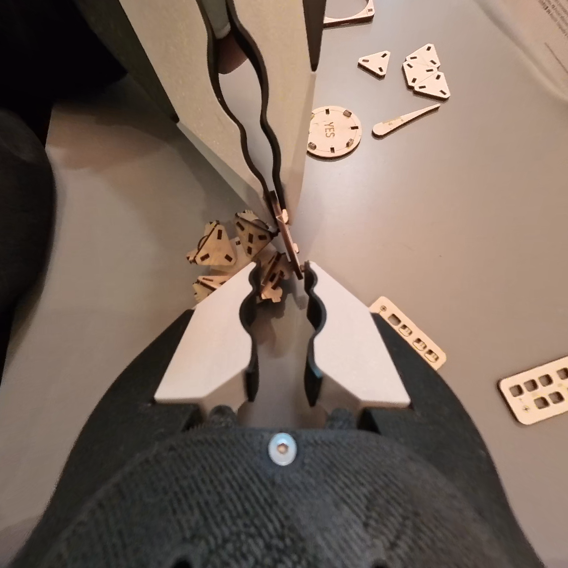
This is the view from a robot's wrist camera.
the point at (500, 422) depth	5 in
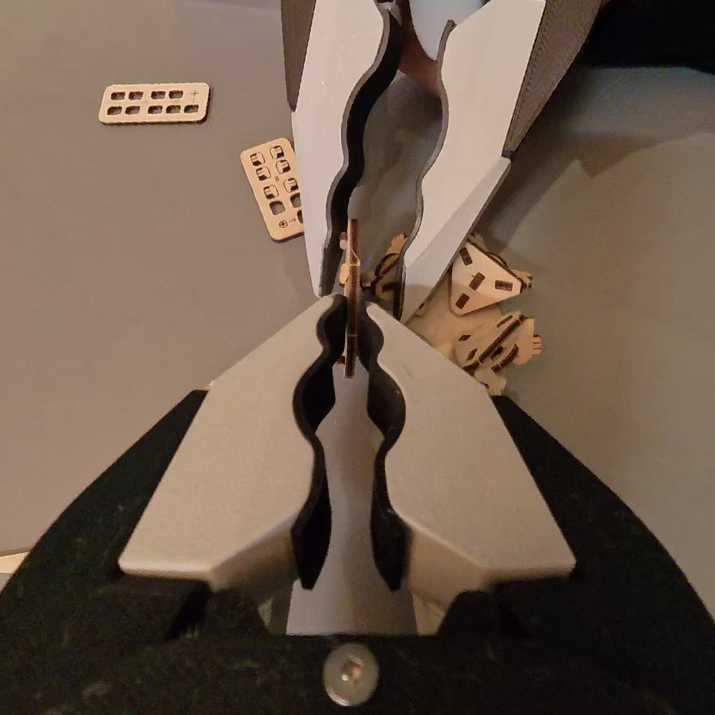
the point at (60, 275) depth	8 in
